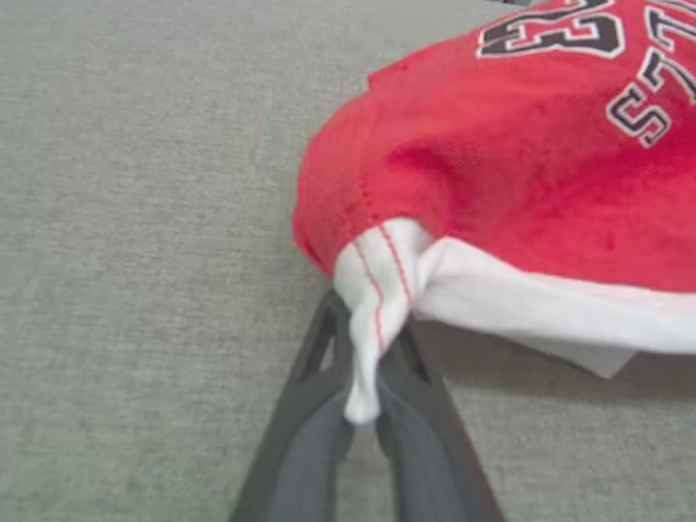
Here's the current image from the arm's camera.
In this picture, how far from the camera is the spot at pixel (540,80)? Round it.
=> 11 centimetres
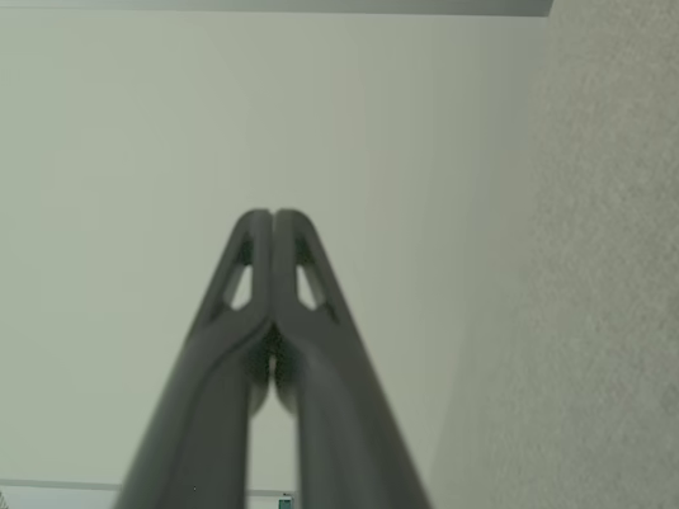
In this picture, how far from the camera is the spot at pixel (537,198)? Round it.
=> 37 centimetres
